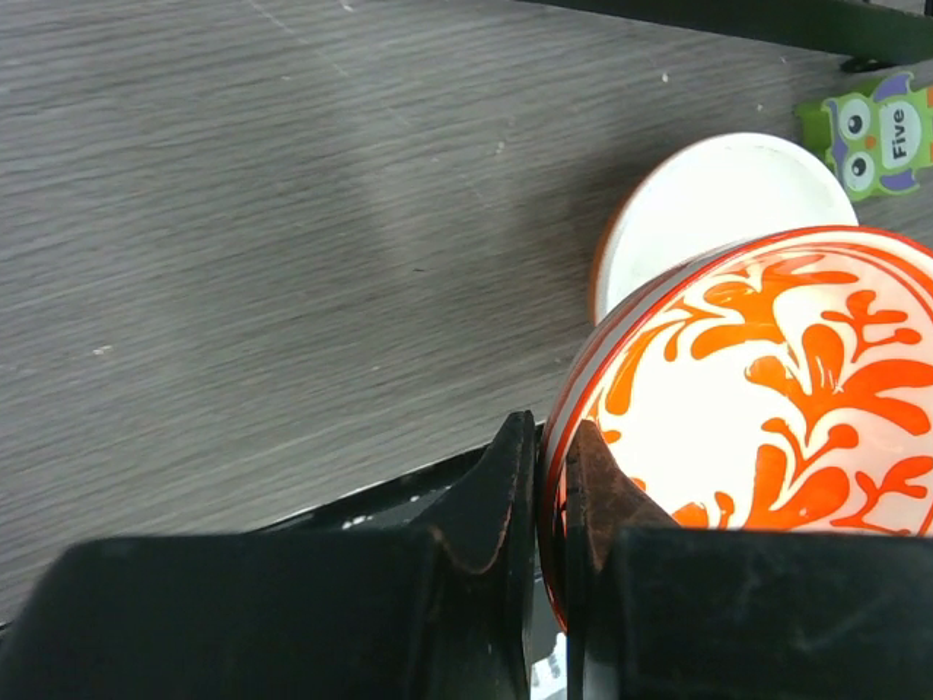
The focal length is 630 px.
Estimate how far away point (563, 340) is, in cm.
27.4
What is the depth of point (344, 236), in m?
0.234
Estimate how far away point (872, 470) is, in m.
0.168
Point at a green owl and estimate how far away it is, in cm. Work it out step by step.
Location: (869, 127)
Edges: (862, 88), (896, 193)
Size in pixels = sqrt((896 - 862)^2 + (193 - 88)^2) = 110 px
True size: about 5.2 cm
Distance from the camera = focal length * true size / size in pixels = 630 * 5.2 / 110 = 29.8 cm
